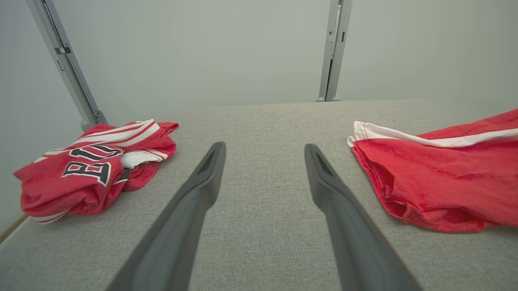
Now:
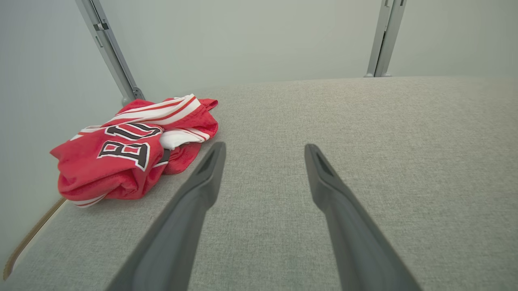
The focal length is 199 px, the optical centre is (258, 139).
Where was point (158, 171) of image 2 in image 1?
[118, 188]
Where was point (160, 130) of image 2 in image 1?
[121, 151]
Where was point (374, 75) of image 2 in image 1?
[325, 99]
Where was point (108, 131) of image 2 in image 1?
[72, 153]
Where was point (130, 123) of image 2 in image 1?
[93, 145]
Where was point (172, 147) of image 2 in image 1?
[132, 166]
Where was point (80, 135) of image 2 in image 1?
[44, 157]
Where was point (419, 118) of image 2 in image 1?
[343, 135]
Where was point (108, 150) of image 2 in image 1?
[72, 170]
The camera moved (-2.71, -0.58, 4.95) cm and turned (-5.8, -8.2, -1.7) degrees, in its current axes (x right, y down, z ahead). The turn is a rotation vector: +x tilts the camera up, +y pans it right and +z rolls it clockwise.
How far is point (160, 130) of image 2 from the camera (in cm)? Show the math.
Same point in image 1: (121, 151)
Lens distortion: small
Without the rotation = (121, 151) rotated by (5.8, 8.2, 1.7) degrees = (159, 127)
Shift in y = 127 - 130 = -3 px, too small to triangulate
Depth ≈ 22.2 cm
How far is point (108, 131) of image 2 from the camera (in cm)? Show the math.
Same point in image 1: (72, 153)
Lens distortion: too large to triangulate
Depth ≈ 20.9 cm
